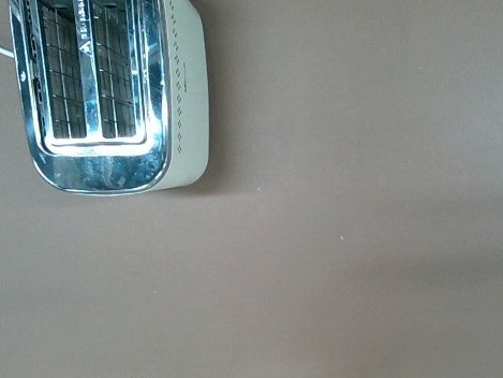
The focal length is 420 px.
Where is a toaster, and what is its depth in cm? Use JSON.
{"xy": [112, 57], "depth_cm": 43.6}
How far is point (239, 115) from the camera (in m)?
0.580
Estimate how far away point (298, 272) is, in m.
0.619
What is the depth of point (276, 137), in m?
0.584
